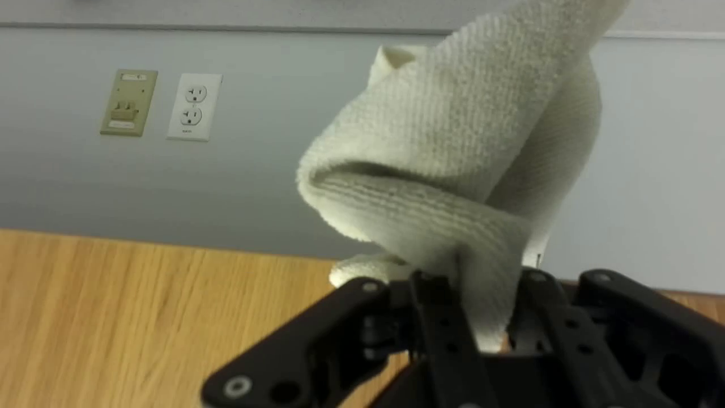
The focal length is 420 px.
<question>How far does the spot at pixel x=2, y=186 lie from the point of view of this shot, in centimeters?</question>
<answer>Maybe 68.0 centimeters.</answer>
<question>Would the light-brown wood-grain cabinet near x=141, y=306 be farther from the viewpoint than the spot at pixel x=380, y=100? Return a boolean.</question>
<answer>True</answer>
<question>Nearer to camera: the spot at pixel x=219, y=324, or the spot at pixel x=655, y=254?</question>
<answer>The nearer one is the spot at pixel x=219, y=324.</answer>
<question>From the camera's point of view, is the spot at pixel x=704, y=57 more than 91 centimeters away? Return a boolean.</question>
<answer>False</answer>
